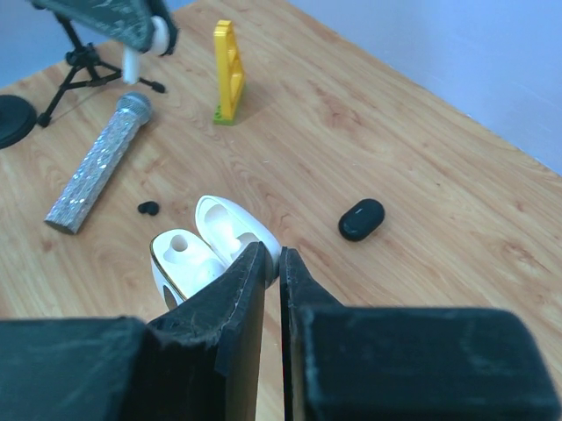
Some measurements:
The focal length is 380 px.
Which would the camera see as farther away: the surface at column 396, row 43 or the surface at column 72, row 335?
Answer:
Looks like the surface at column 396, row 43.
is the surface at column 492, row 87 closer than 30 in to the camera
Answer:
yes
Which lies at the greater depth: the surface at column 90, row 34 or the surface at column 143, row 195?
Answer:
The farther one is the surface at column 90, row 34.
